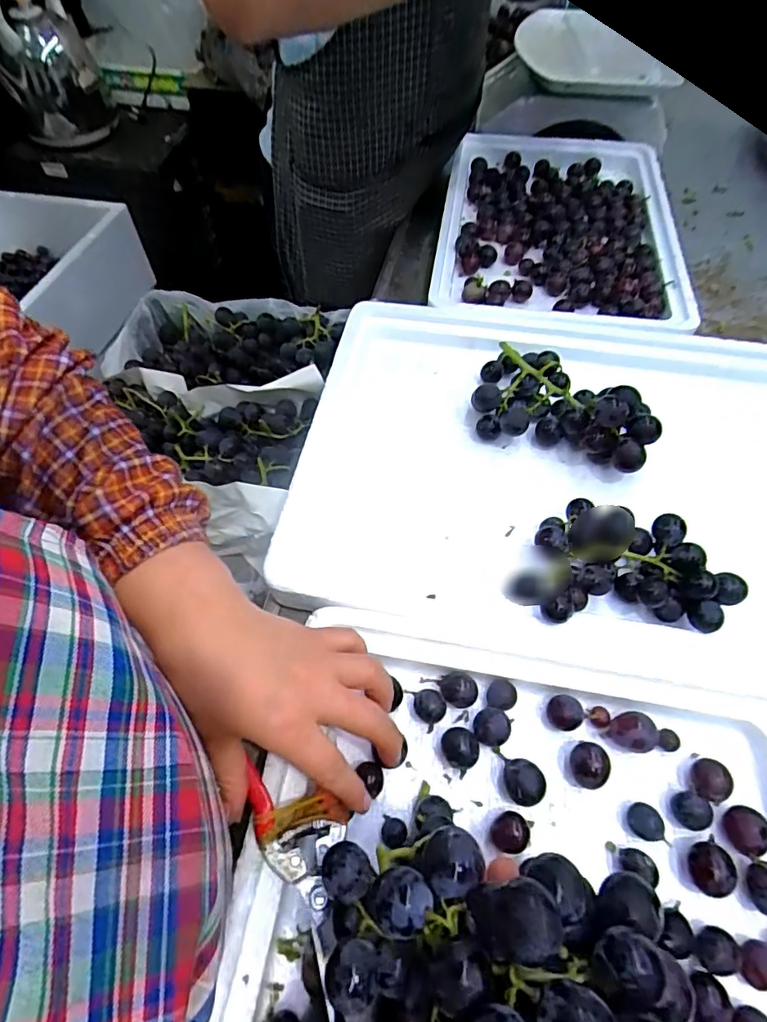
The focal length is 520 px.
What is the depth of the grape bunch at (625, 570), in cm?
42.1
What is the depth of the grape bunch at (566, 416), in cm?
50.9
